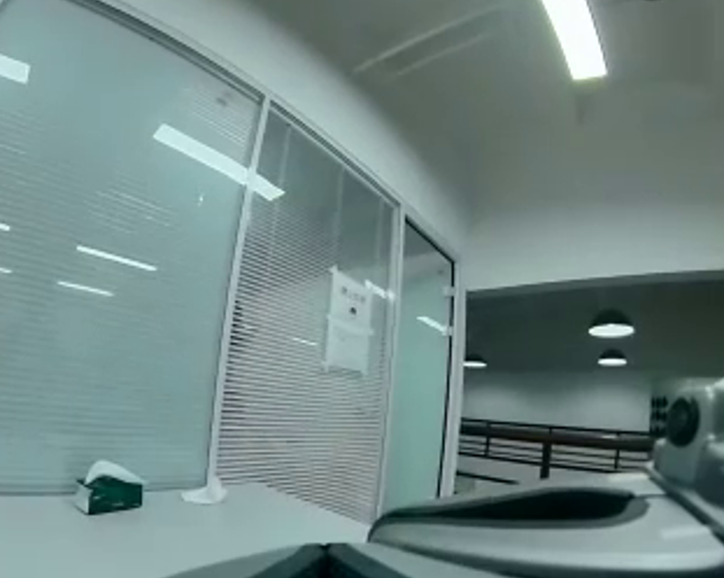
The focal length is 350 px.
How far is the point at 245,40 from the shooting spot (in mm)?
1466

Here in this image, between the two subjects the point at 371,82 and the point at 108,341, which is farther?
the point at 371,82

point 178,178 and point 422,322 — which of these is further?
point 422,322

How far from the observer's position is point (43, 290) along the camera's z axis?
0.725 metres

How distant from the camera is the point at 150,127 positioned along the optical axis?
3.469 ft

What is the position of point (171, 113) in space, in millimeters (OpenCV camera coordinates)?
(-655, -661, 1127)

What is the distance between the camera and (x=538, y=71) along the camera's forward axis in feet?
7.376

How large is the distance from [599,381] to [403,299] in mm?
2901

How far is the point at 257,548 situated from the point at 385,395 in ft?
4.323

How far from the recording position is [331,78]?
6.338 feet

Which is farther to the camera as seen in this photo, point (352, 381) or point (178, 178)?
point (352, 381)

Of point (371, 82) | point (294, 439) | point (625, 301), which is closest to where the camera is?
point (294, 439)

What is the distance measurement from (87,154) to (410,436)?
2.087 m

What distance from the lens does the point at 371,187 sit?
2039 mm

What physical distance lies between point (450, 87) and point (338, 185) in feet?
4.635

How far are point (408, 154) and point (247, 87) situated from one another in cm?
128.7

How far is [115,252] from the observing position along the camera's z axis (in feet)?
2.980

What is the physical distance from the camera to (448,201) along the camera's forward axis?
2802 mm

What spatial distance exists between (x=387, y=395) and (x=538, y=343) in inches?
118.56

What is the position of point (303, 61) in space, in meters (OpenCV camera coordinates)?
(-0.274, -1.220, 1.764)

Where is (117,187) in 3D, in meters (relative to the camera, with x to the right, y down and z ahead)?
(-0.738, -0.347, 0.942)

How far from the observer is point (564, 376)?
3775 mm

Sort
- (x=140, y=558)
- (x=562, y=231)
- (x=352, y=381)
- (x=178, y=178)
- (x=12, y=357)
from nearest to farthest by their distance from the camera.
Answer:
1. (x=140, y=558)
2. (x=12, y=357)
3. (x=178, y=178)
4. (x=352, y=381)
5. (x=562, y=231)
